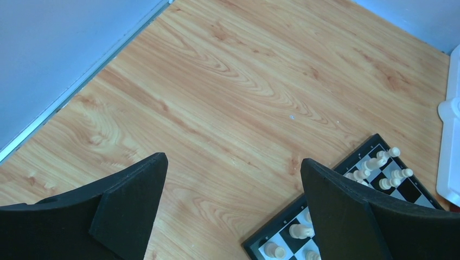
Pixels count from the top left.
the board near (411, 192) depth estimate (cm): 34.8
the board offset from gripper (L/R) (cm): right 26.7
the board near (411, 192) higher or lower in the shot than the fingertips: lower
